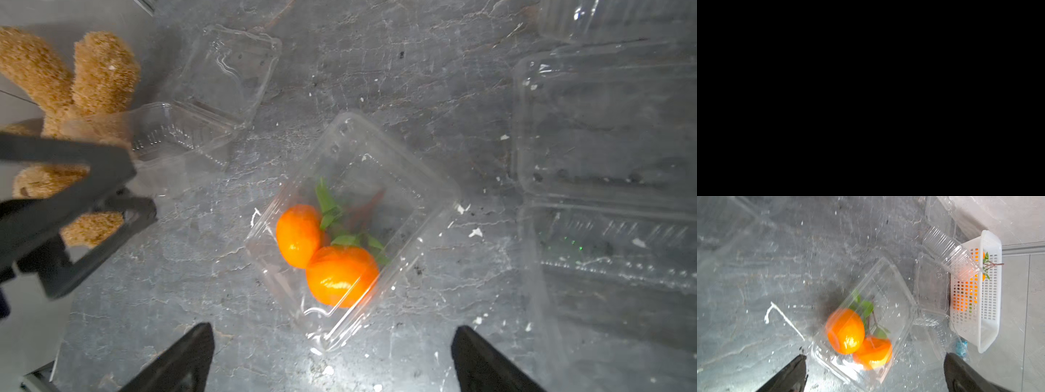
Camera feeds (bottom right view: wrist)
Operator: side-to-side offset of the oranges at (844, 330) from fingertips
Robot: 1.7 inches to the left, roughly.
Operator: What's the approach distance from the fingertips to the oranges at (844, 330)?
Robot: 3.5 inches along the approach axis.
